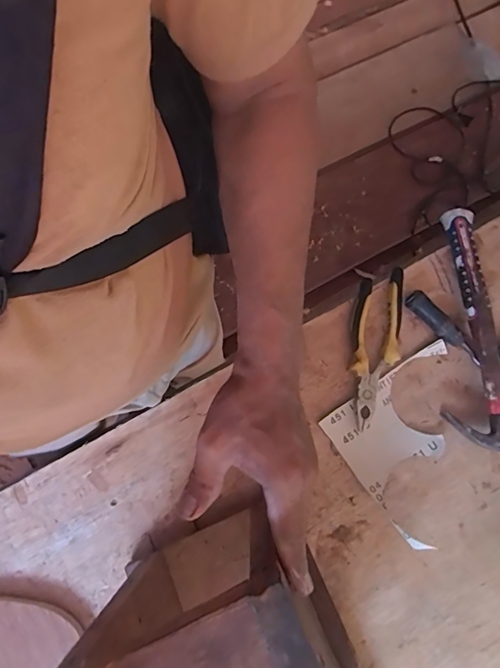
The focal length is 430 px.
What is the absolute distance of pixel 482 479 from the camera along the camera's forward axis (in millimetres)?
549

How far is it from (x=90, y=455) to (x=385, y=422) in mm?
382

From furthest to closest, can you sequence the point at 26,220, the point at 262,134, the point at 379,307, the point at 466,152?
1. the point at 466,152
2. the point at 379,307
3. the point at 262,134
4. the point at 26,220

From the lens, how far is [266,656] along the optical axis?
0.848ft

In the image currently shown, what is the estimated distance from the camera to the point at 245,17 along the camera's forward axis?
0.773 feet

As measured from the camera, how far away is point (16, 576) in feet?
1.726

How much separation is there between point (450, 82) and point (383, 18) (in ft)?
1.290

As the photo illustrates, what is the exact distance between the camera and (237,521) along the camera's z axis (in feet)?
1.717

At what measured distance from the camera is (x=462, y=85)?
57.99 inches

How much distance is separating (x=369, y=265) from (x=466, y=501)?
3.026 ft

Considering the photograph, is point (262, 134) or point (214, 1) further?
point (262, 134)

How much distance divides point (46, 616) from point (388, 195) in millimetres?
1348

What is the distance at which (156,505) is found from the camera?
54.4cm

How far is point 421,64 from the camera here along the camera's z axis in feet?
5.093

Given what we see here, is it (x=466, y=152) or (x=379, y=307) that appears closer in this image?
(x=379, y=307)

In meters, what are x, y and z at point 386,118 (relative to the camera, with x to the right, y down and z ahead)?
(0.464, -0.732, 1.472)

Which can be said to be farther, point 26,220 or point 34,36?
point 26,220

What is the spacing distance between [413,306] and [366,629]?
398 mm

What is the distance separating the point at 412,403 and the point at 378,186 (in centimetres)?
101.4

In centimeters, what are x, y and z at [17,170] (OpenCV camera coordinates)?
(-9.0, -6.3, 16.8)

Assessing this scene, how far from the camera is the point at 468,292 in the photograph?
568 millimetres

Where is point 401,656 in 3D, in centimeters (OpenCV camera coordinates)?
(17.7, 37.7, 50.8)

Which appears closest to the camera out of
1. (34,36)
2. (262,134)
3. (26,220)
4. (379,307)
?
(34,36)
